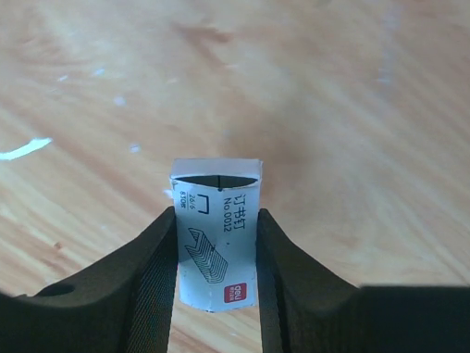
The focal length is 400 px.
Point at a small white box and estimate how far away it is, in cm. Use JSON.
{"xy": [217, 231], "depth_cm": 13.3}
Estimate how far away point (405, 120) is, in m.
0.16
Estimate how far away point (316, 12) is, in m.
0.14
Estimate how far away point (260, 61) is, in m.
0.15
